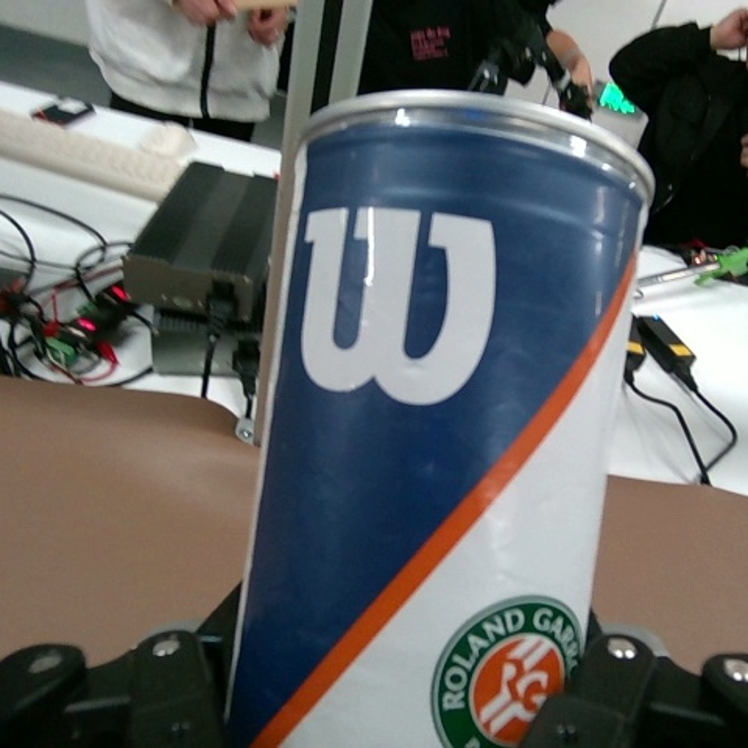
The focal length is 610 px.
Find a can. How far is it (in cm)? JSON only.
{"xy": [466, 229], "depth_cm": 9.3}
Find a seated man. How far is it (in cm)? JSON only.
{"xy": [733, 162], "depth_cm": 126.7}
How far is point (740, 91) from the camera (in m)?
1.253
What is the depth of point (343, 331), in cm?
9.7
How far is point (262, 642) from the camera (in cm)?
10.2
